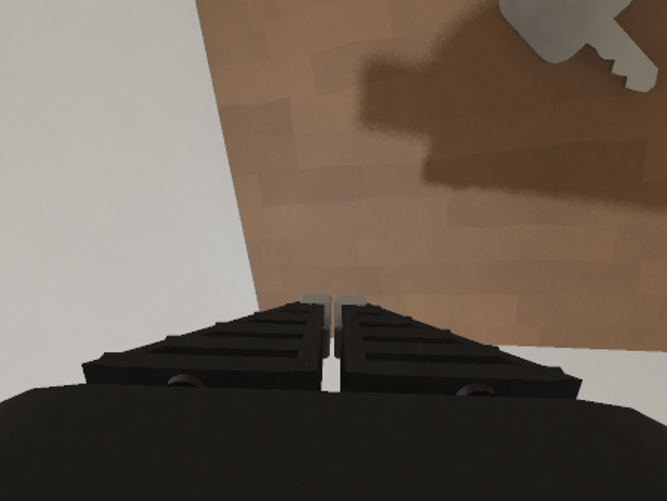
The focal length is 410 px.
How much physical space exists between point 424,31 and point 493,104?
0.031 m

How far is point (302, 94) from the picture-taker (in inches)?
5.76

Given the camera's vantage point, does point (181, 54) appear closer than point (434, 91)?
No

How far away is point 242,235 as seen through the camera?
17.6 cm

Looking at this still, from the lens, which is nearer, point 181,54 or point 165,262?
point 181,54

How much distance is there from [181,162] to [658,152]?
0.551 feet

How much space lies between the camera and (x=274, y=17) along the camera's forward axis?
0.141 meters

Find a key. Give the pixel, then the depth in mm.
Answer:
[577,23], 115 mm

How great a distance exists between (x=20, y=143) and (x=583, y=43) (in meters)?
0.231

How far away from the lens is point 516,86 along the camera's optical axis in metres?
0.127

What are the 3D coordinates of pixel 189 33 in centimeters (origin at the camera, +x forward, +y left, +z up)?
(15.3, 5.3, 8.0)

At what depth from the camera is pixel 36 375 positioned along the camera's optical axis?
252mm

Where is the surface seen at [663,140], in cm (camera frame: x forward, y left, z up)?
(12.1, -9.7, 3.2)

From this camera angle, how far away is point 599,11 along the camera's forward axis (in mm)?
113

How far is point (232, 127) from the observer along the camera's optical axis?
0.158 m

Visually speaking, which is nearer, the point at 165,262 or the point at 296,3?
the point at 296,3

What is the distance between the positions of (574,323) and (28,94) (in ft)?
0.799

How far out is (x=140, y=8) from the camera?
156mm
